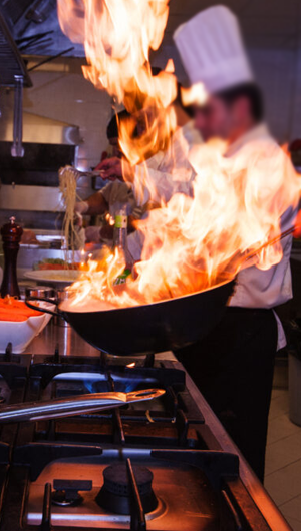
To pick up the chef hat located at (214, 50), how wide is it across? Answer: 0.23 m
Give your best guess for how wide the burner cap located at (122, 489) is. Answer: 0.10 m
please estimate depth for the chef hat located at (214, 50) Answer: 2.39 m
